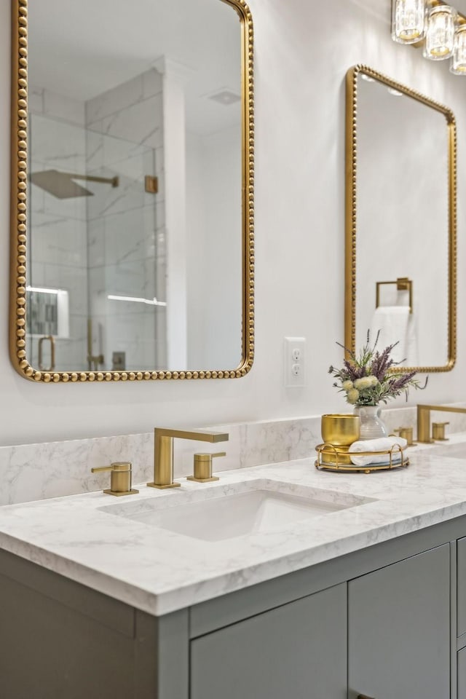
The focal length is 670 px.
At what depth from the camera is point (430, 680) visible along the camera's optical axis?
110 cm

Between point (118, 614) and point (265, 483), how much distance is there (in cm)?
63

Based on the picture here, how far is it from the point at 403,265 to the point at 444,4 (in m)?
0.81

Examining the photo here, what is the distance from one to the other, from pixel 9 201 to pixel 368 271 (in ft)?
3.53

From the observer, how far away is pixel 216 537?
1.24 meters

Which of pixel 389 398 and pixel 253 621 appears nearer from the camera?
pixel 253 621

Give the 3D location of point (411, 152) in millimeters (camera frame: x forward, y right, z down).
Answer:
(2092, 558, -617)

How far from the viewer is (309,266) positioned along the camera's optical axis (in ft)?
5.68

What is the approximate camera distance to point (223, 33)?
151 centimetres

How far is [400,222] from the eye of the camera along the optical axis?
6.69 ft

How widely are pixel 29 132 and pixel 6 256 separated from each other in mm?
244

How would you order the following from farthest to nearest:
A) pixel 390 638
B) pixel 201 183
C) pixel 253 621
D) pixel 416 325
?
pixel 416 325 > pixel 201 183 > pixel 390 638 > pixel 253 621

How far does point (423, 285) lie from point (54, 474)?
4.64ft

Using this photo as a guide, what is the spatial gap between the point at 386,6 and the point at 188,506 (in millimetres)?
1618

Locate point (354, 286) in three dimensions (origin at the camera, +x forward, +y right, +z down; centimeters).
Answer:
(183, 33, -17)

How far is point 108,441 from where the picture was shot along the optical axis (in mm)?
1254

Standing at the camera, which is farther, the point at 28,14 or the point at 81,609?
the point at 28,14

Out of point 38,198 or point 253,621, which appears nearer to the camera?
point 253,621

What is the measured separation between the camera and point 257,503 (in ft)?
4.40

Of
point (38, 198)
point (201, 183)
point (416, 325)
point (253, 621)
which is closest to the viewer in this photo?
point (253, 621)

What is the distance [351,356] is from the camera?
5.84ft

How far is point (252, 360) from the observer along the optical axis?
1545 mm

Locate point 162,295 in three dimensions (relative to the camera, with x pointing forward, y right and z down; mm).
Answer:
(1414, -150, -113)
